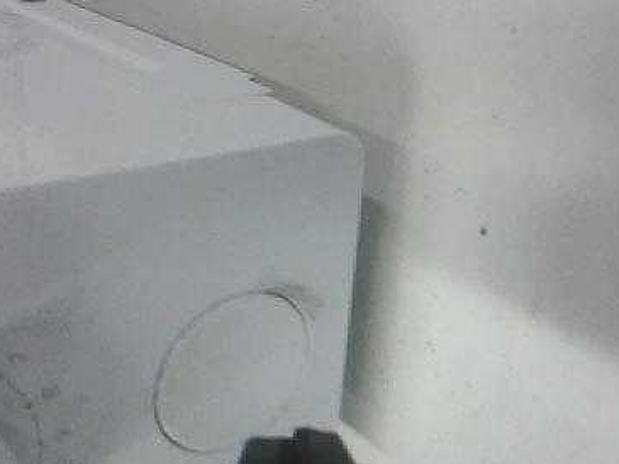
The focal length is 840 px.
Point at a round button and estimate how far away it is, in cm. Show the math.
Position in the image: (233, 370)
Edges: (178, 445), (287, 298)
Size in pixels = √((287 - 178)² + (445 - 298)²) = 183 px
Real size ≈ 3.5 cm
Depth = focal length · real size / size in pixels = 840 · 3.5 / 183 = 16.1 cm
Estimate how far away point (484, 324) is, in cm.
17.1
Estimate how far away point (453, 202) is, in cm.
17.1
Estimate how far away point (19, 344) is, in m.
0.13
